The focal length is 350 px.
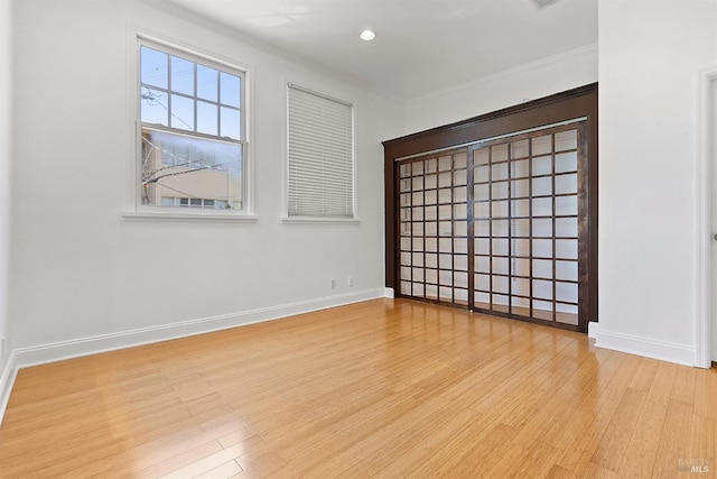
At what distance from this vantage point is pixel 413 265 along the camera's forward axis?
504 centimetres

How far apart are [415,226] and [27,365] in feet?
13.8

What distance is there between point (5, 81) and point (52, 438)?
2.15 m

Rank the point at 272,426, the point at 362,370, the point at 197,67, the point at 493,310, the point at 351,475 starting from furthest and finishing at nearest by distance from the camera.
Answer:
the point at 493,310 → the point at 197,67 → the point at 362,370 → the point at 272,426 → the point at 351,475

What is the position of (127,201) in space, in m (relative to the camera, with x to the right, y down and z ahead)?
(-1.99, -0.33, 3.03)

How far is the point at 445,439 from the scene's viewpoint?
166cm

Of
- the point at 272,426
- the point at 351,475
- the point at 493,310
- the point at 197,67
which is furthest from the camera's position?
the point at 493,310

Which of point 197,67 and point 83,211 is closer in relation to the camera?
point 83,211

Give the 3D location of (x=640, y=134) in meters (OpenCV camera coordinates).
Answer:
(2.19, -0.82, 2.75)

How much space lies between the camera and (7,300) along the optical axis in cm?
241

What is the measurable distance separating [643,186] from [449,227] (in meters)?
2.15

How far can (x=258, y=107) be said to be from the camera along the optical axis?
3887 mm

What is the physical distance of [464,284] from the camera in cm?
451

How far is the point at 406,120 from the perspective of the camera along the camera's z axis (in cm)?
562

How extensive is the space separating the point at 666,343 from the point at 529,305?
1.41 metres

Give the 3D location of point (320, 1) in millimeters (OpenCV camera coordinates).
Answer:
(-336, -2128, 3158)

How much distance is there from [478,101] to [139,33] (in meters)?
4.00

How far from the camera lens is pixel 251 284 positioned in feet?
12.6

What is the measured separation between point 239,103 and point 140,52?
95 centimetres

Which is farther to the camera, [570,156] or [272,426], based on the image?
[570,156]

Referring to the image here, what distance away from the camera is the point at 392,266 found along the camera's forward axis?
5.18 m

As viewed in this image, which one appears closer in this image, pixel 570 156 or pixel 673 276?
pixel 673 276

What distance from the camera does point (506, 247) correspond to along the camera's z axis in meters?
4.24
